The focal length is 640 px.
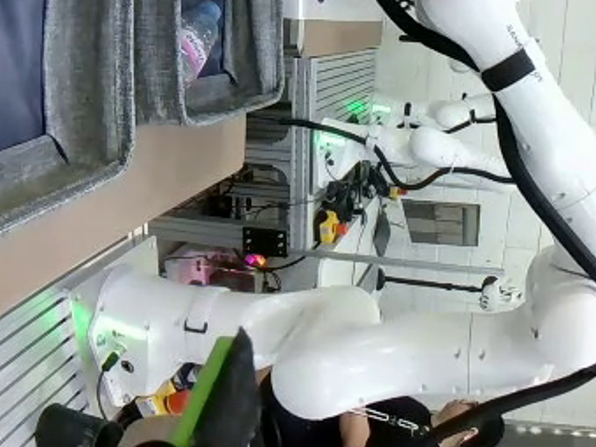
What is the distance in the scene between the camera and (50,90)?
54.1cm

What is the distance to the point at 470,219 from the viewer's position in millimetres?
2711

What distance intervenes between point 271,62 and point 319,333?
0.378 metres

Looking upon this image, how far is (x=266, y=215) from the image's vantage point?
208.2 cm

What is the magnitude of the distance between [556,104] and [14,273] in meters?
0.555

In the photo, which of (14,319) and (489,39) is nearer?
(489,39)

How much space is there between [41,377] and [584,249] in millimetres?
690

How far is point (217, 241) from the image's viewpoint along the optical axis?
2.099m

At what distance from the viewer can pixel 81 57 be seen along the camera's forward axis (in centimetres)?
54.6

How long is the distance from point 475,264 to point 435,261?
0.210m

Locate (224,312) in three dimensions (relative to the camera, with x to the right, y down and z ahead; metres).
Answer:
(-0.103, 0.121, 0.869)

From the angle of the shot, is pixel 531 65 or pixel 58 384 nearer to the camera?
pixel 531 65

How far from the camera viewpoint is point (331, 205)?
2.110 meters

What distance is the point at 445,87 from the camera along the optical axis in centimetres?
289.2

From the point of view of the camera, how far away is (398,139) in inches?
75.30

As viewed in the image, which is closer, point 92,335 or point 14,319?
point 14,319

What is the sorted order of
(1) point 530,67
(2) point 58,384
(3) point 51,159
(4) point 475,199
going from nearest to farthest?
1. (3) point 51,159
2. (1) point 530,67
3. (2) point 58,384
4. (4) point 475,199

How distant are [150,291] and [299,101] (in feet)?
3.563

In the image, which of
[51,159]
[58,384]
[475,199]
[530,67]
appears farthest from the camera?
[475,199]

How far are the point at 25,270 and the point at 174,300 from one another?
352mm

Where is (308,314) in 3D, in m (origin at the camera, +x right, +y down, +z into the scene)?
(0.013, 0.121, 0.853)

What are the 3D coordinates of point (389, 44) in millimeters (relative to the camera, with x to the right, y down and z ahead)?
(419, -842, 2913)

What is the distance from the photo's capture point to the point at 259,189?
210.0cm
